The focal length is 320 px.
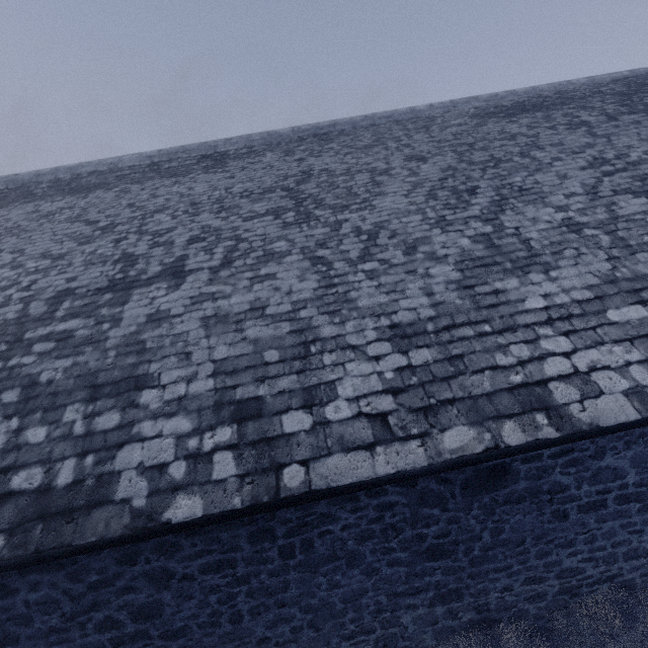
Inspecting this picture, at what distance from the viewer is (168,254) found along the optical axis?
613cm

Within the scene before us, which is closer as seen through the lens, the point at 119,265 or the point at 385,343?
the point at 385,343

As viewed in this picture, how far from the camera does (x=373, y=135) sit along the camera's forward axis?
8617mm

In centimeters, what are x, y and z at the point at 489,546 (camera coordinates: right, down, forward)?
(201, 269, 393)

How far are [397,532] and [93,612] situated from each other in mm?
3528

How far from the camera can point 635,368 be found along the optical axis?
3977 mm

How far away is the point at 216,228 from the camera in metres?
6.54

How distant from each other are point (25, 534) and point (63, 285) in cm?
415

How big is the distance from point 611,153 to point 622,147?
1.32 ft

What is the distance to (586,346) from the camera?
13.8ft

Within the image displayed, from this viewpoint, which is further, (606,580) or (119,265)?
(119,265)

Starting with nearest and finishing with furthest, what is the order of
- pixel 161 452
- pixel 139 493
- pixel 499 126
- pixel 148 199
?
1. pixel 139 493
2. pixel 161 452
3. pixel 148 199
4. pixel 499 126

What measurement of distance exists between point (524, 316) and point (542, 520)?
2.58 m

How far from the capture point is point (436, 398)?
3.94 meters

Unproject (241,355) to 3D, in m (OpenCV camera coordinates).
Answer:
(-1.15, 0.44, 4.52)

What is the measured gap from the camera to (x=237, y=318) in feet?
16.2

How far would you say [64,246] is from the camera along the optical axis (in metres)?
6.69

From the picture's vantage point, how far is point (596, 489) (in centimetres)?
393

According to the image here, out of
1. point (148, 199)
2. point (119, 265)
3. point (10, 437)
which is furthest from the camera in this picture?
point (148, 199)

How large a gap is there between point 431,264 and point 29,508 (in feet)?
19.9

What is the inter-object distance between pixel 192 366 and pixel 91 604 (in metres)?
2.80

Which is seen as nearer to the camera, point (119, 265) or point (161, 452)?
point (161, 452)

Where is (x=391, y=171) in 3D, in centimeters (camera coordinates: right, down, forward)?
(151, -342, 727)
